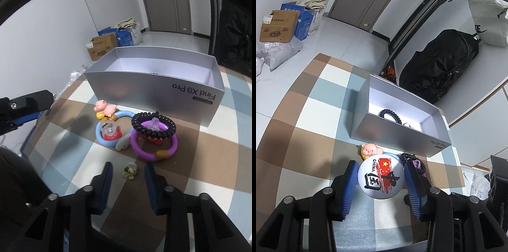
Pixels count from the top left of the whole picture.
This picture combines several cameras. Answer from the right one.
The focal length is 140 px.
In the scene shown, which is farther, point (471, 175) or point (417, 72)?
point (471, 175)

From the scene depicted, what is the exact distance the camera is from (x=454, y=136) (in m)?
0.622

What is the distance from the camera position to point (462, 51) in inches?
16.03

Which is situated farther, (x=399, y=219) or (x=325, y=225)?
(x=399, y=219)

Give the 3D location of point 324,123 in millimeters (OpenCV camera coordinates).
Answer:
(-88, -5, 195)

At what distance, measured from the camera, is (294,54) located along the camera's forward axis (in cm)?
77.8

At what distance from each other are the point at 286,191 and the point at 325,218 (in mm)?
104

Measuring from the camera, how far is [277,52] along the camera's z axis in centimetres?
59.2

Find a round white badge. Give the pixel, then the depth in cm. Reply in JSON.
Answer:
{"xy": [381, 176], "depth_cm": 11.2}

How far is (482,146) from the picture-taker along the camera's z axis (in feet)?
2.371

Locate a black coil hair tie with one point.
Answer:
[389, 113]

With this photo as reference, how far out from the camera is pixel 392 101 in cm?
27.5

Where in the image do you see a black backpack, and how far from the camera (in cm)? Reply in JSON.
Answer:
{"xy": [442, 65], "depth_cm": 47.8}

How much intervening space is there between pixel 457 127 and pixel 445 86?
194mm

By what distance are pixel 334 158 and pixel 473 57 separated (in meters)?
0.644

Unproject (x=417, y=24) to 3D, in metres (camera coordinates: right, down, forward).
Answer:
(0.260, -0.746, 0.770)

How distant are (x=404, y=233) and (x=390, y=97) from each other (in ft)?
0.801

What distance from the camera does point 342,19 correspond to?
5.745ft

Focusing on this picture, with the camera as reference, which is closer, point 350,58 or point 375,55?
point 350,58

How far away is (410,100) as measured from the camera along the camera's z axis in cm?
27.4

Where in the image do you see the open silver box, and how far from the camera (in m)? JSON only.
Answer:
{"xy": [400, 136], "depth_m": 0.206}
